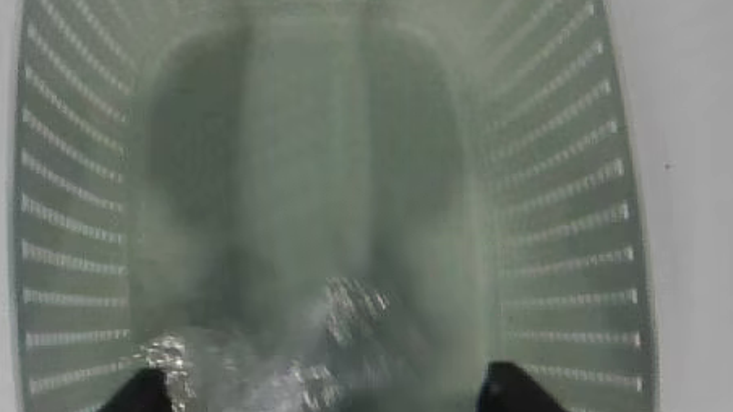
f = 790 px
How far to go forward till I'm level with the green basket located at (571, 107)? In inches, please. -> 5.0 in
is the gripper right of the green basket located at (571, 107) -> No
Tell me whether the green basket located at (571, 107) is above or below the gripper axis in the wrist view, and how far. In inches, please. -> 0.2 in up
